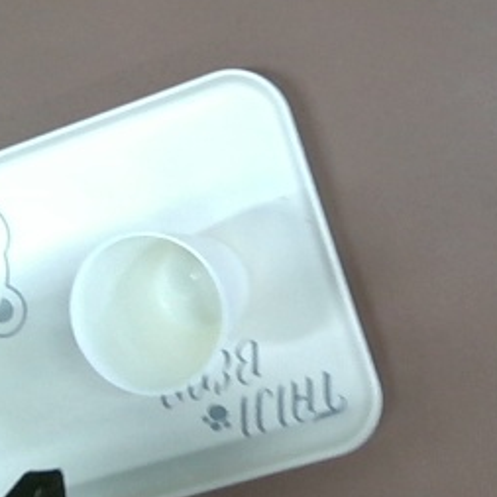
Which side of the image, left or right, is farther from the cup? Right.
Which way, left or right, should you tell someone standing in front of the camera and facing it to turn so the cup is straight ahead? Right.
